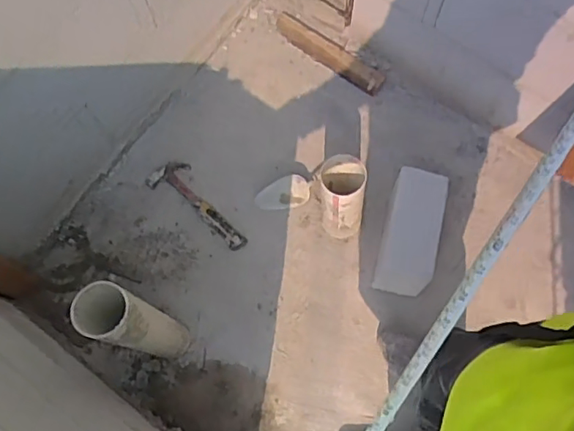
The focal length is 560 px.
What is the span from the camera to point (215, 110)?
57.19 inches

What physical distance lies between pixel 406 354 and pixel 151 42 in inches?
34.97

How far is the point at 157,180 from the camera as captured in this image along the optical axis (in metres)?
1.385

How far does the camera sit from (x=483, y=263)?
16.59 inches

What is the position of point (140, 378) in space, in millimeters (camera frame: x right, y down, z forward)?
(-315, 351, 1224)

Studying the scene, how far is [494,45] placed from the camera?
1125mm

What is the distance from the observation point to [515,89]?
1.201 m

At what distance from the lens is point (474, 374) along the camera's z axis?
472mm

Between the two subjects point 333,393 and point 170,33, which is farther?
point 170,33

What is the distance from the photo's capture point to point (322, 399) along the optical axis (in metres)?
1.202

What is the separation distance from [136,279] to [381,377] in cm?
60.3

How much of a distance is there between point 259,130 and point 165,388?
65.2cm

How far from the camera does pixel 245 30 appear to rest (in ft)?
5.113

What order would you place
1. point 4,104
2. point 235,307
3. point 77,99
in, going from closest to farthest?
point 4,104 < point 77,99 < point 235,307

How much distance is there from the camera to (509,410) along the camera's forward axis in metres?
0.369

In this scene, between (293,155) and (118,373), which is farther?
(293,155)

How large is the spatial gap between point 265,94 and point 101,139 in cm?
43.2

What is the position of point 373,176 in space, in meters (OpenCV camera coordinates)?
(0.213, -0.096, 1.362)

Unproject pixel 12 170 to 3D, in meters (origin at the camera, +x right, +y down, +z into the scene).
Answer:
(-0.551, -0.090, 1.156)

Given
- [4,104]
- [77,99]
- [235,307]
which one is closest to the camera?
[4,104]

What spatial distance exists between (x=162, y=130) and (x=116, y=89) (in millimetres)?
207

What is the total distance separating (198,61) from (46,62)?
463mm
